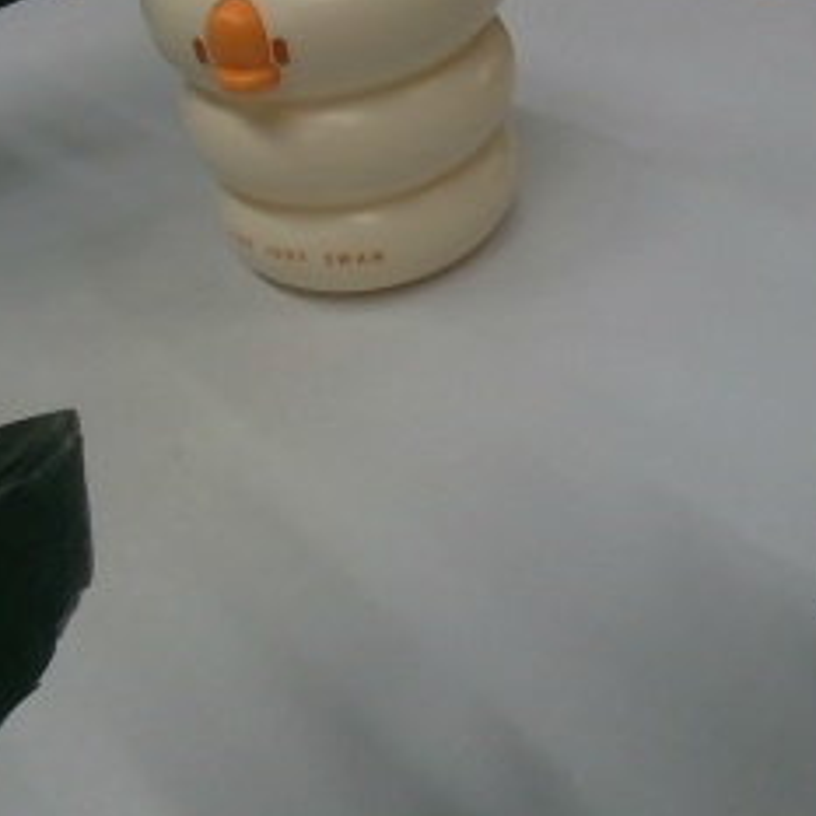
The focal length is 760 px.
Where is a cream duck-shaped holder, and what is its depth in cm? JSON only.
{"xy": [348, 75], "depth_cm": 18.4}
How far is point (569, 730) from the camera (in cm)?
14.7
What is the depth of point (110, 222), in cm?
30.0
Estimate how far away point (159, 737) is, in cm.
15.9
